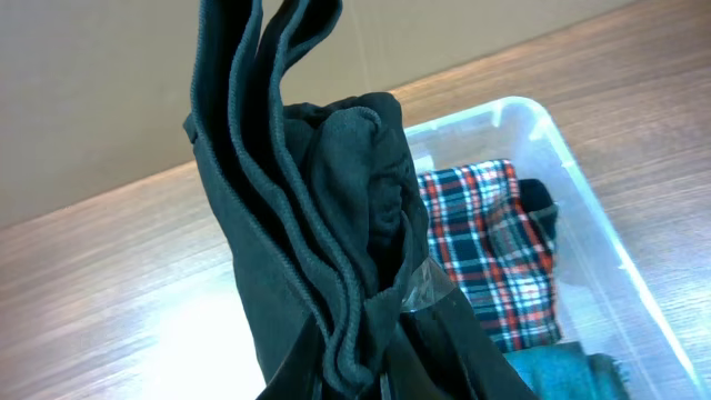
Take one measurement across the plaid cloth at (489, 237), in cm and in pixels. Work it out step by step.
Physical span: about 15.7 cm
Edges: (476, 164), (511, 350)
Apparent span = sqrt((511 - 476)^2 + (350 - 164)^2) = 189 px
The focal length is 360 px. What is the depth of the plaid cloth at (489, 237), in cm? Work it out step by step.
Distance = focal length * physical span / apparent span = 360 * 15.7 / 189 = 29.9 cm
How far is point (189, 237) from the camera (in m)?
0.48
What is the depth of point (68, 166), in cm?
47.2
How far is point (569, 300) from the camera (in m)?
0.30
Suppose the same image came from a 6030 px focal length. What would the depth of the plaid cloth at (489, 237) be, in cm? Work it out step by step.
Distance = focal length * physical span / apparent span = 6030 * 15.7 / 189 = 500.9 cm
